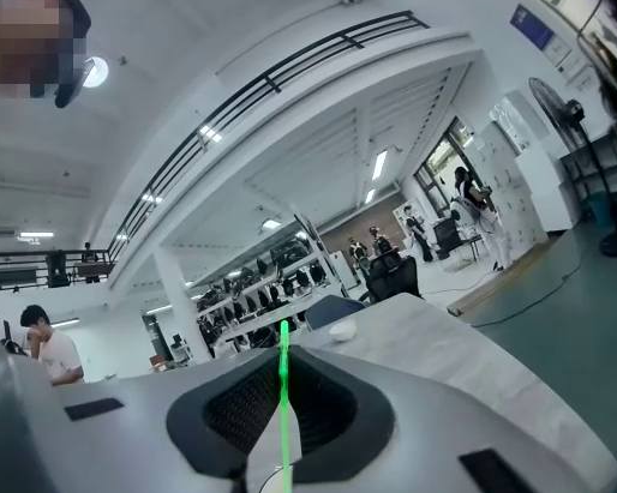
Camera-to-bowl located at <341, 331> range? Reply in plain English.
From where the picture was taken, the bowl located at <341, 331> is about 61 centimetres away.

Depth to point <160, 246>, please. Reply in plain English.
From where the picture was taken, point <160, 246> is about 222 centimetres away.

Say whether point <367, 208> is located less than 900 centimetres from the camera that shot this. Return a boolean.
true

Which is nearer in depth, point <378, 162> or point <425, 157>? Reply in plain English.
In this photo, of point <378, 162> and point <425, 157>, the one closer to the camera is point <378, 162>.

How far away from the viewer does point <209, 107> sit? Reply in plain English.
Point <209, 107> appears at a camera distance of 285 centimetres.

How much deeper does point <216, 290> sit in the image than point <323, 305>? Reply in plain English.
The distance from the camera to point <216, 290> exceeds that to point <323, 305> by 120 centimetres.

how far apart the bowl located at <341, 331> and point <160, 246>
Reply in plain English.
Measured point to point, the bowl located at <341, 331> and point <160, 246> are 286 centimetres apart.

